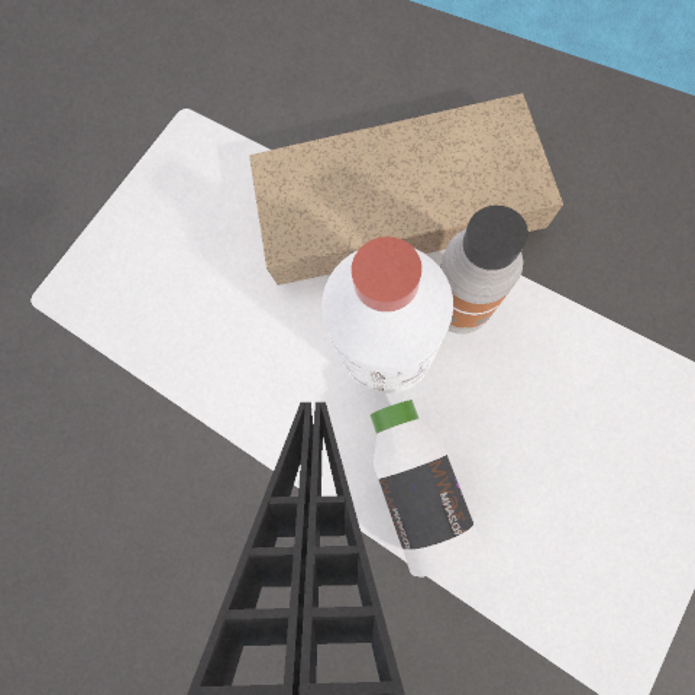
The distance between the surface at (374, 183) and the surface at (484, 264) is 5.2 in.
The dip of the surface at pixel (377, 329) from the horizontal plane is 53 deg.
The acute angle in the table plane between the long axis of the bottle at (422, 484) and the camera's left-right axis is 71 deg.
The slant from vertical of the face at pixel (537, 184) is 90 deg.
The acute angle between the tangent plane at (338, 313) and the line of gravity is 37 deg.
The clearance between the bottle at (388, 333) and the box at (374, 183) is 1.3 in.
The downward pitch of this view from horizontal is 75 deg.
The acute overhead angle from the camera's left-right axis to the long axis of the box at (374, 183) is 11 deg.
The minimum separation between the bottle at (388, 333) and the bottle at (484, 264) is 0.3 in.
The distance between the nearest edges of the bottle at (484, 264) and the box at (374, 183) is 0.9 in.
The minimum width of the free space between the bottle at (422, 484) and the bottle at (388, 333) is 0.4 in.
